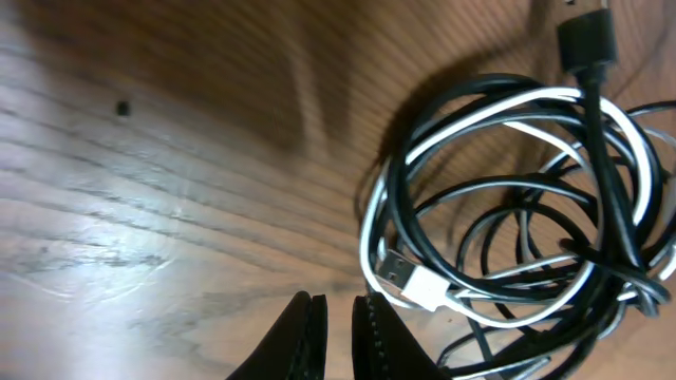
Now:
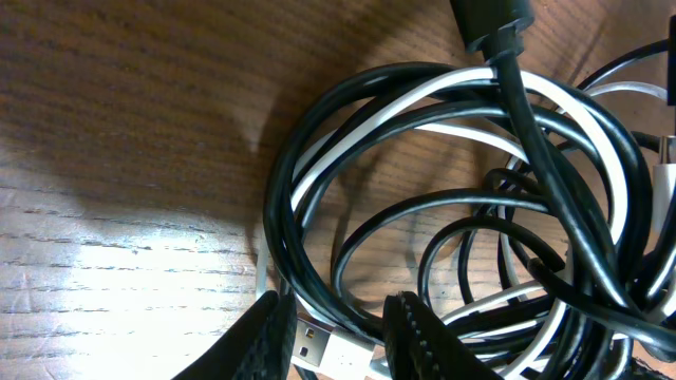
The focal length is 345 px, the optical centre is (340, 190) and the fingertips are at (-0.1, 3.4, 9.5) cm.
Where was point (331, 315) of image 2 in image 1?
[419, 251]
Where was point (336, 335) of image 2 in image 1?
[421, 267]
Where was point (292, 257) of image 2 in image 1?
[403, 195]
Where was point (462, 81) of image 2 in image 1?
[554, 95]
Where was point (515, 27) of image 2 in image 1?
[605, 65]
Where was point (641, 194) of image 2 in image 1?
[657, 196]
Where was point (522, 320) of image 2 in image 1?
[557, 277]
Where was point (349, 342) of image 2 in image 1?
[432, 273]
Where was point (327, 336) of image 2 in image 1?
[413, 267]
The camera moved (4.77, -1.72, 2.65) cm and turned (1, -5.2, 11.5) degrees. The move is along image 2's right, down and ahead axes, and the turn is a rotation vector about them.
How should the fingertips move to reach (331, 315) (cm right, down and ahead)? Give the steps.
Same point in image 1: (419, 251)
Lens distortion: small
Without the rotation = (419, 251) rotated by (-1, 5.2, -11.5) degrees = (464, 238)
Parallax in x = 464 − 331 = 133 px
Pixels from centre = 464 − 340 = 124 px
Depth = (focal length × move right − pixels from centre × move ahead) ÷ parallax = (345 × 4.77 − 124 × 2.65) ÷ 133 = (1645.65 − 328.6) ÷ 133 = 1317.05 ÷ 133 = 9.9 cm
Right of the camera = (x − centre x) × depth ÷ focal length = (331 − 340) × 9.9 ÷ 345 = -0.3 cm
Down from the camera = (y − centre y) × depth ÷ focal length = (315 − 190) × 9.9 ÷ 345 = 3.6 cm
Offset = (right, down, depth) − fingertips = (-0.3, 3.6, 9.9) − (-0.1, 3.4, 9.5) = (-0.2, 0.2, 0.4) cm
Between the fingers? yes
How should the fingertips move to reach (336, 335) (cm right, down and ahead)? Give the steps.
Same point in image 1: (421, 267)
Lens distortion: small
Without the rotation = (421, 267) rotated by (-1, 5.2, -11.5) degrees = (470, 254)
Parallax in x = 470 − 336 = 134 px
Pixels from centre = 470 − 340 = 130 px
Depth = (focal length × move right − pixels from centre × move ahead) ÷ parallax = (345 × 4.77 − 130 × 2.65) ÷ 134 = (1645.65 − 344.5) ÷ 134 = 1301.15 ÷ 134 = 9.7 cm
Right of the camera = (x − centre x) × depth ÷ focal length = (336 − 340) × 9.7 ÷ 345 = -0.1 cm
Down from the camera = (y − centre y) × depth ÷ focal length = (335 − 190) × 9.7 ÷ 345 = 4.1 cm
Offset = (right, down, depth) − fingertips = (-0.1, 4.1, 9.7) − (-0.1, 3.4, 9.5) = (0.0, 0.7, 0.2) cm
Between the fingers? yes
